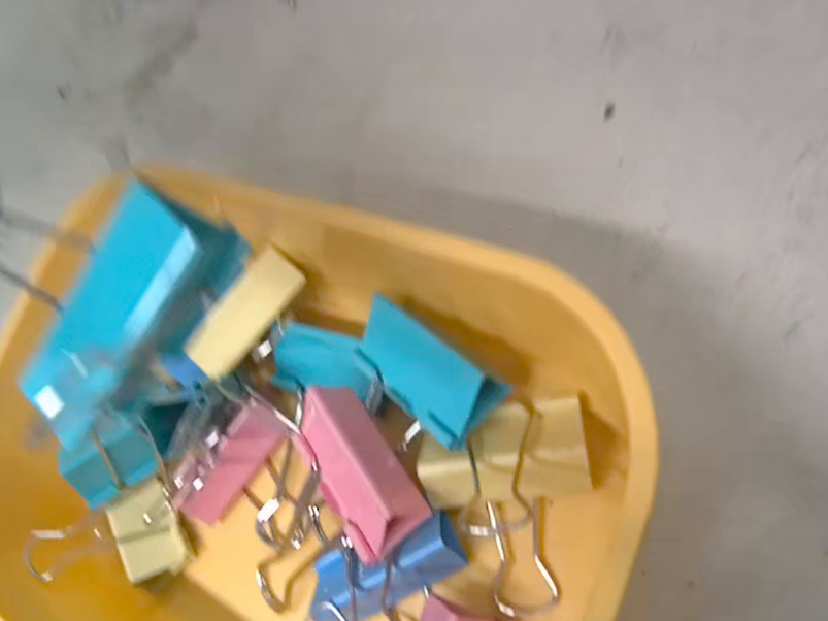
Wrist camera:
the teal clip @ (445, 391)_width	2.4 cm
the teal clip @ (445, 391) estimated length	4.9 cm
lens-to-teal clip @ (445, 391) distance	21.6 cm
